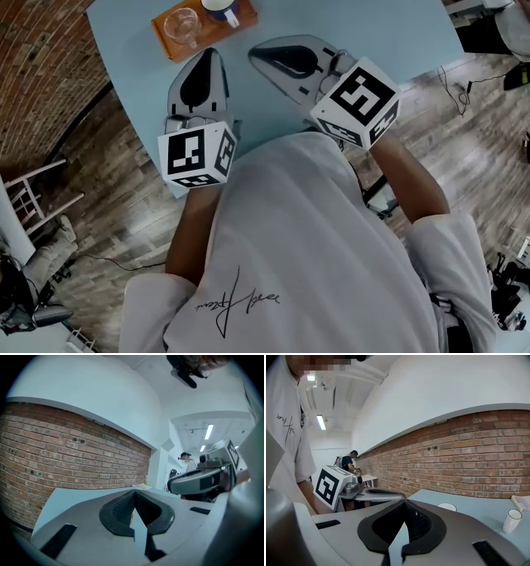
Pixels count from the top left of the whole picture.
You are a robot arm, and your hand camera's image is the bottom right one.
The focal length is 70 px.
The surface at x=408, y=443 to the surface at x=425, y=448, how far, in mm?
241 mm
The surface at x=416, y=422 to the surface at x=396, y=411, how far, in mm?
365 mm
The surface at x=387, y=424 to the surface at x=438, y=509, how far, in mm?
1084 mm
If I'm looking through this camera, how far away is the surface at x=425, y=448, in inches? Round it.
28 in
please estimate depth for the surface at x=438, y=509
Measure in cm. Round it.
7 cm
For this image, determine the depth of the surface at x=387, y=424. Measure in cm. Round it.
97 cm
